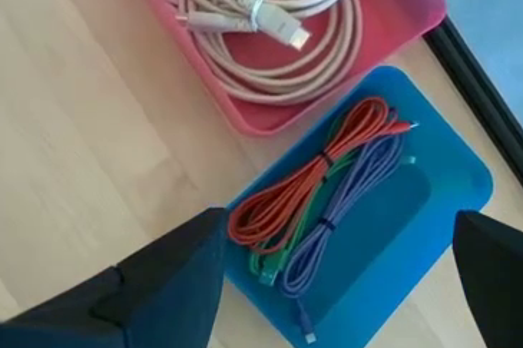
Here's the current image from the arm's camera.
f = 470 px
Q1. is the pink bin at x=404, y=9 on the left or right of the robot's hand in this shot? Return JSON.
A1. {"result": "right"}

Q2. To come in line with the gripper, should the blue bin at x=391, y=237 be moved right or left in this photo? Return JSON.
A2. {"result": "left"}

Q3. To reach the blue bin at x=391, y=237, which vertical direction in the picture must the pink bin at x=404, y=9 travel? Return JSON.
A3. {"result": "down"}

